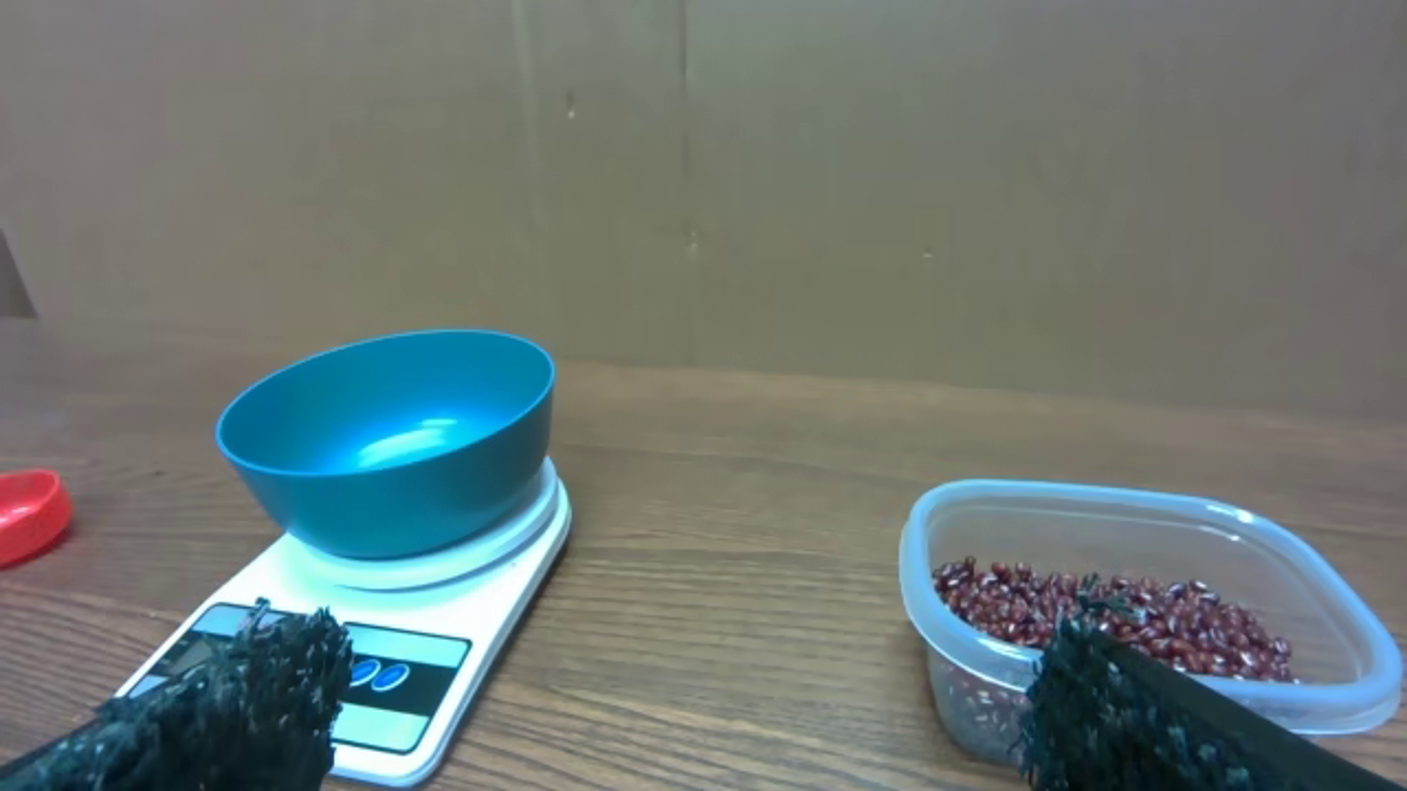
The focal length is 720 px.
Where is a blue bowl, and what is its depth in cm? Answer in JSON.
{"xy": [383, 440], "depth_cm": 44.1}
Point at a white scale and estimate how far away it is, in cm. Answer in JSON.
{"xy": [427, 607], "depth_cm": 33.9}
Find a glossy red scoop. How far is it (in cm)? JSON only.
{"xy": [36, 506], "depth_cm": 41.5}
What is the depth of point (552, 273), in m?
0.649
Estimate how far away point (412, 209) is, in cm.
65.7
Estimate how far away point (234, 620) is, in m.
0.338
